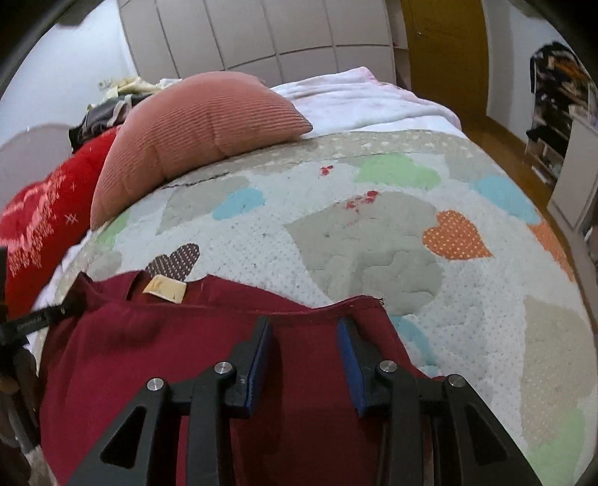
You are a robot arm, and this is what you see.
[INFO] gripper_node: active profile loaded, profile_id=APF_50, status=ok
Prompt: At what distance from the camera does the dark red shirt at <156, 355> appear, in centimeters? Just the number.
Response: 12.8

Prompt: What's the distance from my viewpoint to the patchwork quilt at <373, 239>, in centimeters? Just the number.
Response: 16.5

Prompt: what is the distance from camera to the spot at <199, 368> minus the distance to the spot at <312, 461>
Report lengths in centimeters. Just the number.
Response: 4.0

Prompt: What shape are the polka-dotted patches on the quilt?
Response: Heart-shaped.

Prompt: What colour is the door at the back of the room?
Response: Brown.

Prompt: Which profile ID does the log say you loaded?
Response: The log says I loaded profile APF_50.

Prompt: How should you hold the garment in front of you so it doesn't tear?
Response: Grip the fabric gently, without yanking.

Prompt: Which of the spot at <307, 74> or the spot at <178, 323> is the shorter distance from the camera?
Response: spot at <178, 323>

